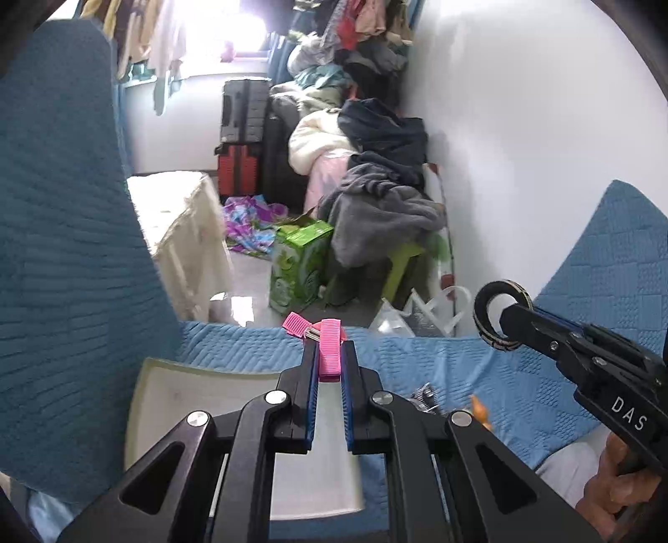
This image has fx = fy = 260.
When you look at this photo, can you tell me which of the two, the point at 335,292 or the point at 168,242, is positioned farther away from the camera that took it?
The point at 335,292.
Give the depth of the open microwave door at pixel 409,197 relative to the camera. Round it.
I can't find the open microwave door in this picture.
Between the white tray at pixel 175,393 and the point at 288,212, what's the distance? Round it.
Straight line: 130 centimetres.
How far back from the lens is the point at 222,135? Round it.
Close to 122 centimetres.
